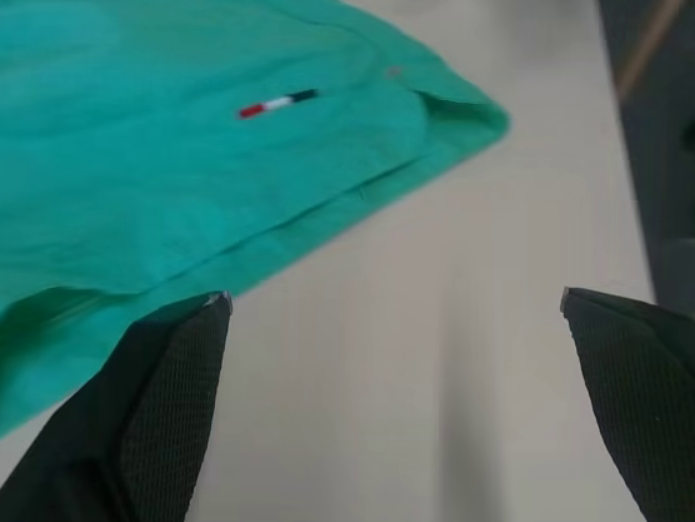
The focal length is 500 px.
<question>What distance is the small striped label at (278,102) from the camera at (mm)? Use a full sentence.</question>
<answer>Relative to the camera, the small striped label at (278,102) sits at a depth of 216 millimetres.</answer>
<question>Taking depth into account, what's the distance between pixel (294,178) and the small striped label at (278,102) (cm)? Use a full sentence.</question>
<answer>The straight-line distance between pixel (294,178) and the small striped label at (278,102) is 4.4 centimetres.</answer>
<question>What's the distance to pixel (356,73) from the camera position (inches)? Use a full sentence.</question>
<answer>Pixel (356,73) lies at roughly 9.1 inches from the camera.</answer>
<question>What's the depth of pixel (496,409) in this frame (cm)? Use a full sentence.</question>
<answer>Pixel (496,409) lies at roughly 14.7 centimetres from the camera.</answer>
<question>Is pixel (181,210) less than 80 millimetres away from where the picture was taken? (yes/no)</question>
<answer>No</answer>
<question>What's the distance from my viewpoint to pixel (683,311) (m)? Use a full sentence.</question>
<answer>In this image, the depth of pixel (683,311) is roughly 0.326 metres.</answer>
